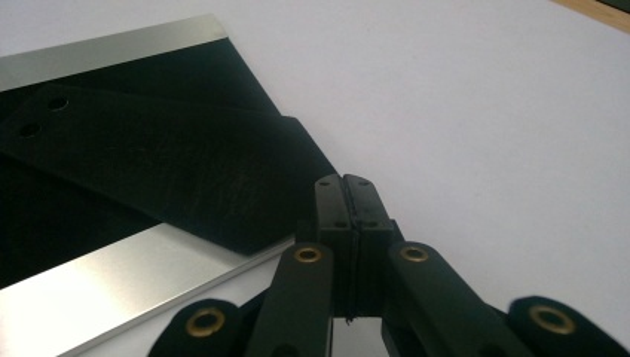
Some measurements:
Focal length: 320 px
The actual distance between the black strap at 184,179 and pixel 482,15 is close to 24.1 centimeters.
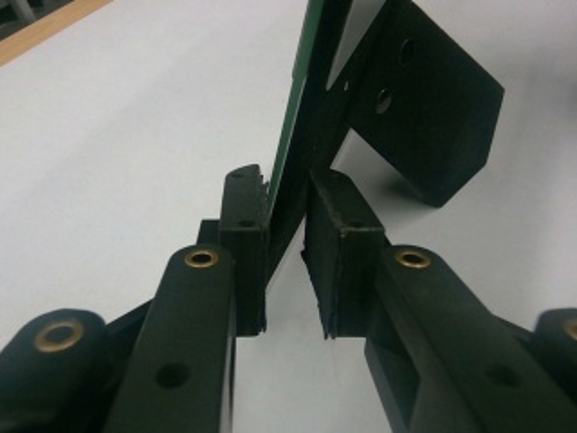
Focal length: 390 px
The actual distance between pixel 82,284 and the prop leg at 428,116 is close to 18.0 centimeters.
